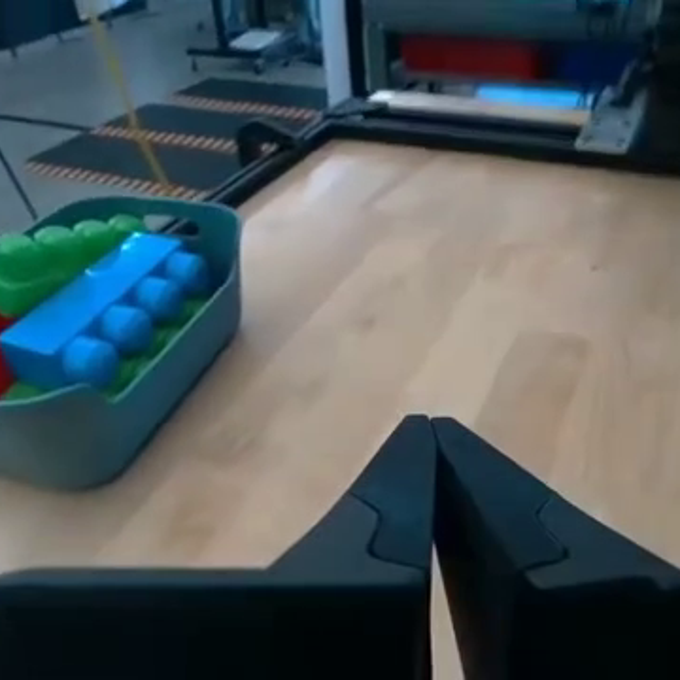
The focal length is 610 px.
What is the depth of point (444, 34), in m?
2.314
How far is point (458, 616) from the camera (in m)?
0.084
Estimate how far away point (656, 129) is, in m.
0.584
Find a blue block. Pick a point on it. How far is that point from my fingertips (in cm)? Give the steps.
Where the fingertips would meet: pixel (426, 453), depth ≈ 11.0 cm
Blue block: pixel (89, 327), depth ≈ 34.4 cm
Forward = object depth - fingertip depth = 34.4 - 11.0 = 23.4 cm
Right of the fingertips ≈ -16.8 cm
Down from the fingertips ≈ -3.0 cm
Straight-line distance = √(forward² + right² + down²) = √(23.4² + (-16.8)² + (-3.0)²) = 29.0 cm
